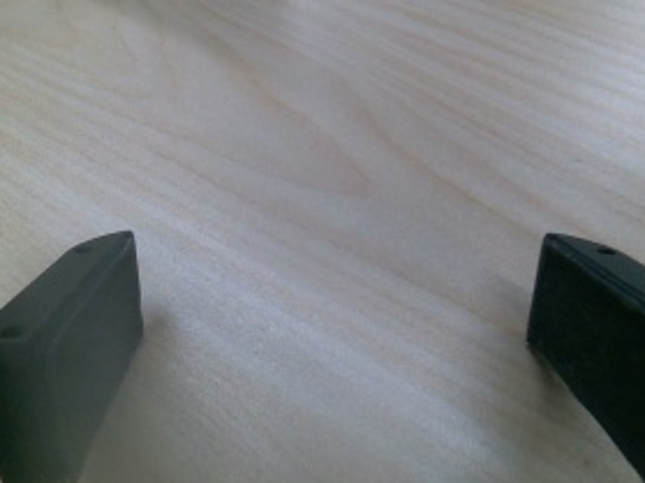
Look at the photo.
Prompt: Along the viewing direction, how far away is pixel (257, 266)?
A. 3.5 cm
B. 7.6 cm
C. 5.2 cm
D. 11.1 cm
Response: D.

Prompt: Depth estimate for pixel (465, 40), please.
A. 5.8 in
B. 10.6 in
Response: A.

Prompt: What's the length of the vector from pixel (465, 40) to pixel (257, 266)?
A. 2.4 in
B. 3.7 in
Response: B.

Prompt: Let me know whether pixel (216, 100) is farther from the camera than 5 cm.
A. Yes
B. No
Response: A.

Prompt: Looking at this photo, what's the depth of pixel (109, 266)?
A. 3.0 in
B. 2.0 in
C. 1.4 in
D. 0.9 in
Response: A.

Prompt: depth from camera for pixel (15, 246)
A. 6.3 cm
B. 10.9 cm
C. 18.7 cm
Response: B.

